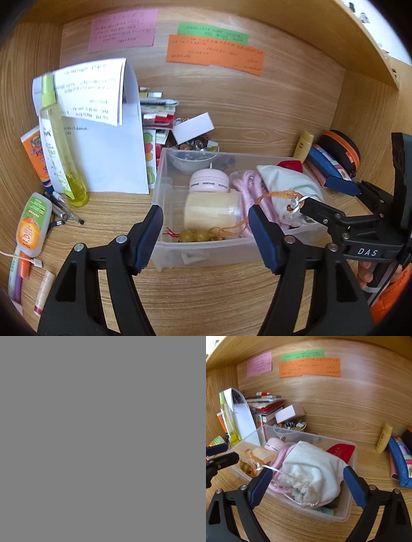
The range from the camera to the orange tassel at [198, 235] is 16.2 cm.
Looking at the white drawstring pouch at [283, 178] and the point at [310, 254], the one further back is the white drawstring pouch at [283, 178].
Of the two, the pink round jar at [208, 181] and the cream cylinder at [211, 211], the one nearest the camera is the cream cylinder.
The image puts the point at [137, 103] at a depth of 17.0 cm.
